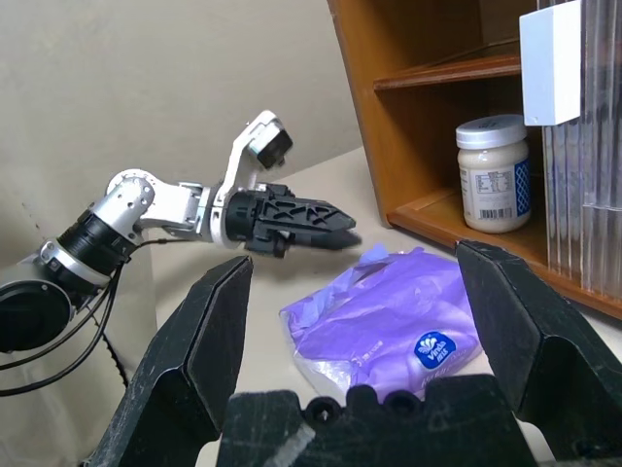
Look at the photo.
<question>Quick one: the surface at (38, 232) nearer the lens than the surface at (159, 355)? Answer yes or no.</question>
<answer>No</answer>
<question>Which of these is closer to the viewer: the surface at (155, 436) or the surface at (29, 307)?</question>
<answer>Comparing the surface at (155, 436) with the surface at (29, 307), the nearer to the camera is the surface at (155, 436).</answer>
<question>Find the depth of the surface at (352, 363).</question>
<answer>The distance between the lens and the surface at (352, 363) is 20.6 cm.</answer>
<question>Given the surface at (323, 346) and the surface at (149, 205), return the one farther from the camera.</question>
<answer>Of the surface at (323, 346) and the surface at (149, 205), the more distant from the viewpoint is the surface at (149, 205).</answer>
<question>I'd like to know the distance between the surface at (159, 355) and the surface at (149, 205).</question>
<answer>The segment joining the surface at (159, 355) and the surface at (149, 205) has a length of 31.3 cm.</answer>
